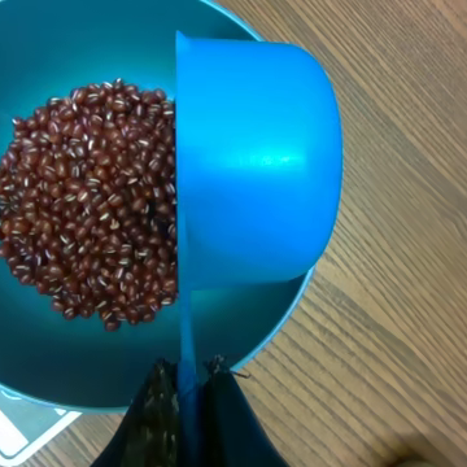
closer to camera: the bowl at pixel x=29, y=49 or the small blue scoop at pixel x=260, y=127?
The small blue scoop.
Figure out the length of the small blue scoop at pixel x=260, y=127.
7.4 cm.
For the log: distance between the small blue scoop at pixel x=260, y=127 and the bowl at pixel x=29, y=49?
12.5 cm.
